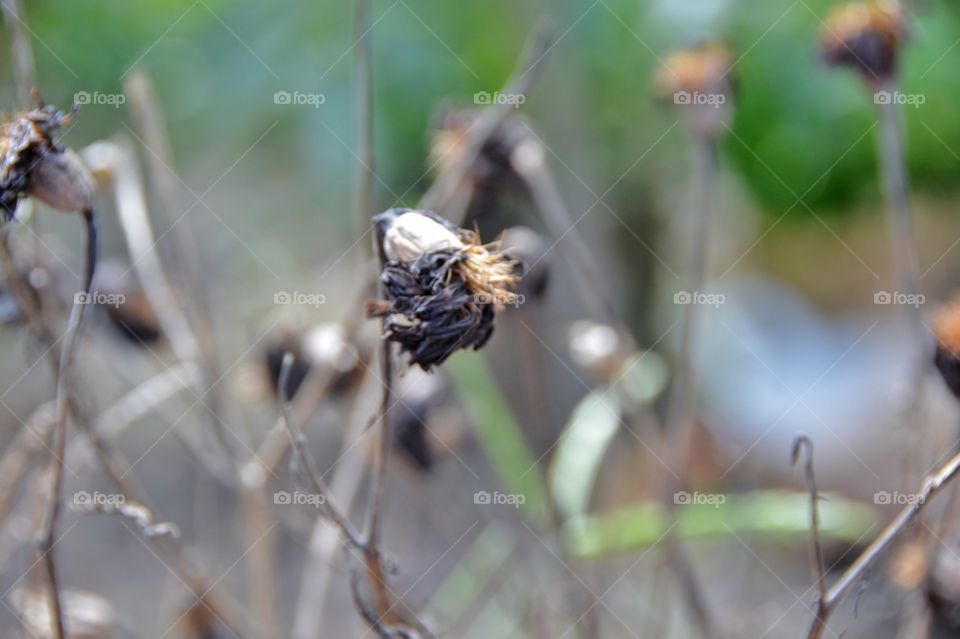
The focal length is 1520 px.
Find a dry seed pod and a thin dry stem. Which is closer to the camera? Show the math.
Dry seed pod: at (438, 285), depth ≈ 18.1 cm
Thin dry stem: at (159, 279), depth ≈ 28.4 cm
Depths: 18.1 < 28.4
Answer: dry seed pod
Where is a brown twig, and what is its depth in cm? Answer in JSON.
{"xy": [379, 465], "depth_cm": 18.3}
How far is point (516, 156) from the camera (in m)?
0.259
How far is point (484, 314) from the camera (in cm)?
18.7
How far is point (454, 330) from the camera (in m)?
0.182
